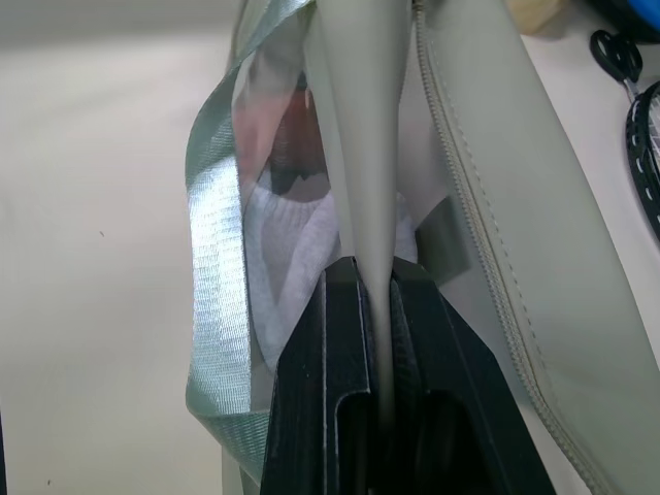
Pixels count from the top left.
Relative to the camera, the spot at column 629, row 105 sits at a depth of 17 inches.
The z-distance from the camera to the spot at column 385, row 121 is 3 inches.
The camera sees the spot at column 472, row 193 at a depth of 3 inches.
